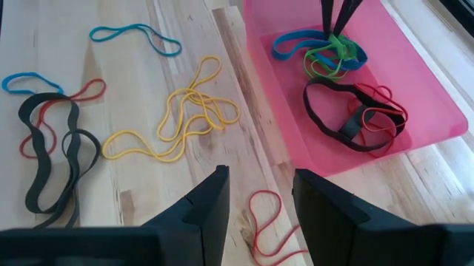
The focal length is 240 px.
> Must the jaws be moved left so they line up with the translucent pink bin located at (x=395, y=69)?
no
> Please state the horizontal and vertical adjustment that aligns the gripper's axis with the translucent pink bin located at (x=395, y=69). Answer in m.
right by 0.203m, then up by 0.023m
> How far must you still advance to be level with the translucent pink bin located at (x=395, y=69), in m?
0.247m
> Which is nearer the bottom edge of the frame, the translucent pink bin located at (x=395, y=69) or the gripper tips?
the gripper tips
